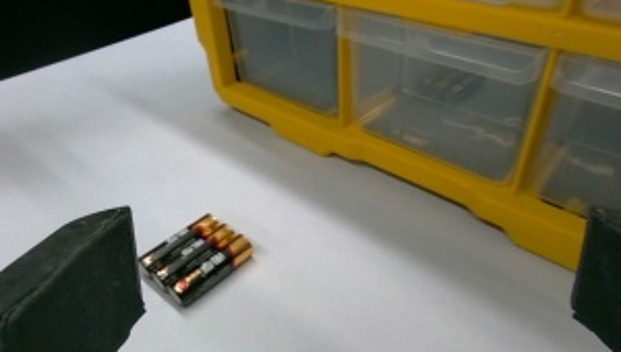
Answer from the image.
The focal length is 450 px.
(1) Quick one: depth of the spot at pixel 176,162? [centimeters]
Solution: 33cm.
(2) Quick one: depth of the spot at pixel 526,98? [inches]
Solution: 9in.
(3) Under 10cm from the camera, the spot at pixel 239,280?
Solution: No.
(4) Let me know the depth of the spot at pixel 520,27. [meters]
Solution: 0.20m.
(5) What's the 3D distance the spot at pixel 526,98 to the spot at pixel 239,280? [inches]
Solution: 7in.
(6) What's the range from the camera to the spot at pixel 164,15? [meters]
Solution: 1.44m.
